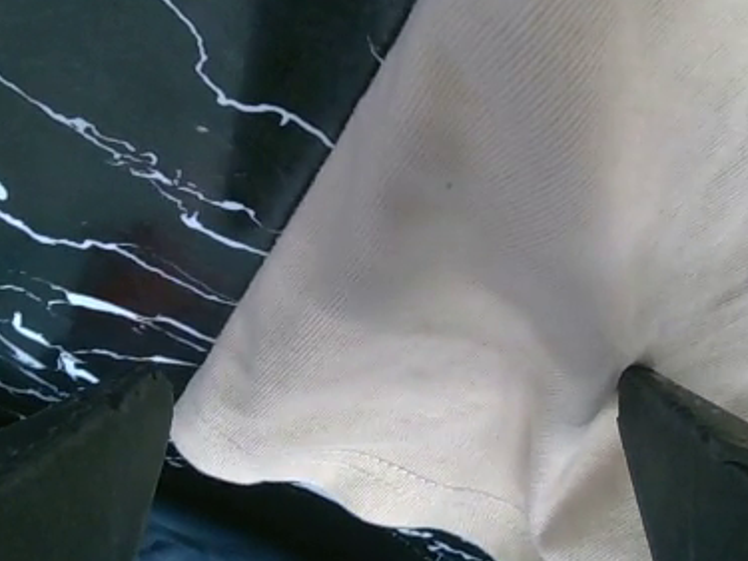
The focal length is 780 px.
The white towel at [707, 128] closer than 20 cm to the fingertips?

Yes

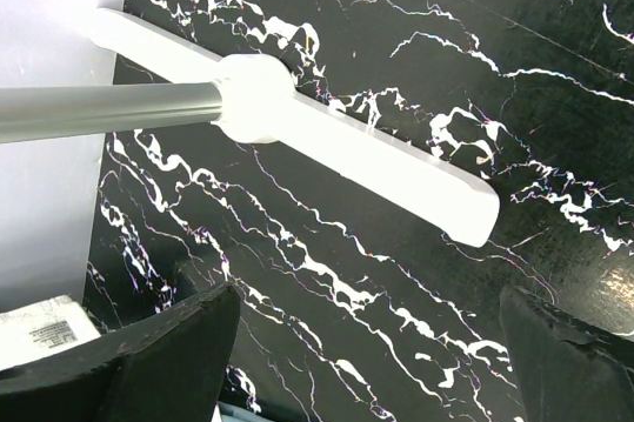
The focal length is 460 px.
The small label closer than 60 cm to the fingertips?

Yes

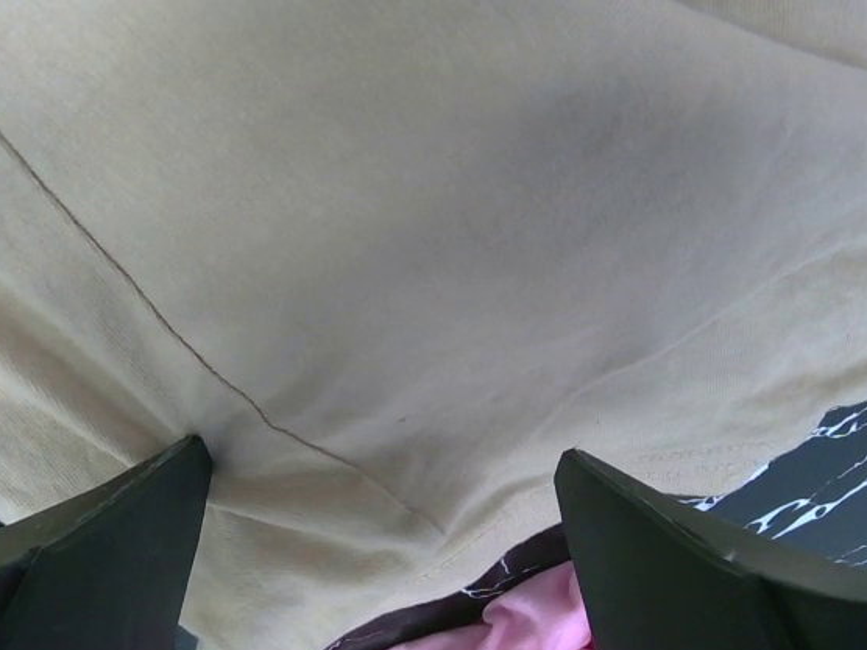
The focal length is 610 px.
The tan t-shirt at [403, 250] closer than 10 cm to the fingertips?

Yes

